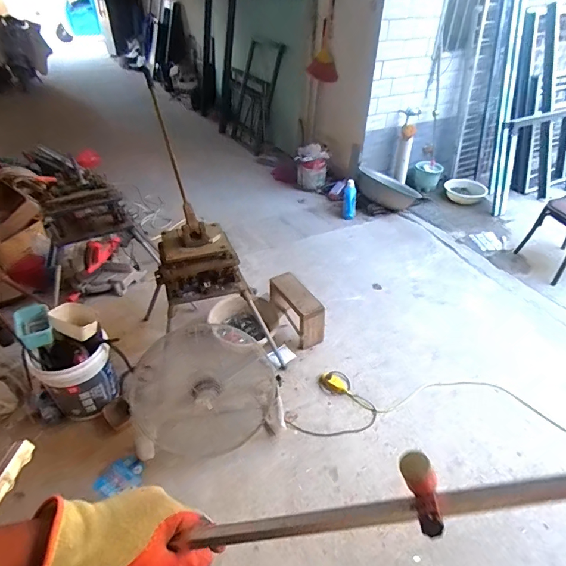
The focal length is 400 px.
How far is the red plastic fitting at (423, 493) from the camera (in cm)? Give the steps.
Endpoints: (409, 450), (440, 535)
True span ≈ 8.2 cm
Span in pixels = √((440 − 409)² + (535 − 450)²) = 90 px
Depth = focal length × true span ÷ span in pixels = 400 × 8.2 ÷ 90 = 36.4 cm
